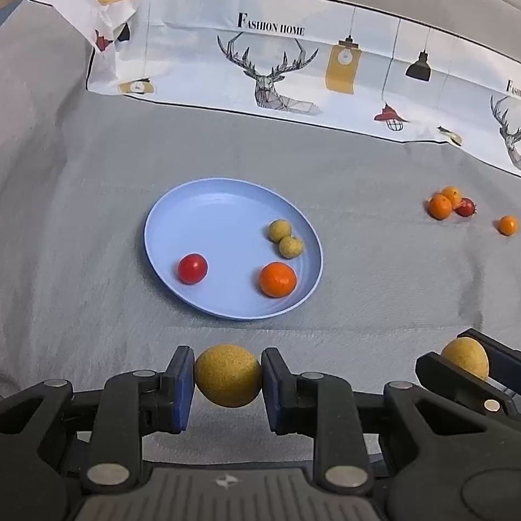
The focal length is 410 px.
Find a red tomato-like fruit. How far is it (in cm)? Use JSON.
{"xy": [192, 268], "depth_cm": 39.5}
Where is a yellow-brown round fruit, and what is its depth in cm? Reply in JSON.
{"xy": [228, 383], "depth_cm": 12.9}
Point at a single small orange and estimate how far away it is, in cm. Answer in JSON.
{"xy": [508, 224], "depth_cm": 56.4}
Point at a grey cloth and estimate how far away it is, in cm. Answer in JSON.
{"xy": [67, 199], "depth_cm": 44.9}
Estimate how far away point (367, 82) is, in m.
0.724
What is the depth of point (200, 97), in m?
0.643
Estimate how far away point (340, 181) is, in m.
0.572
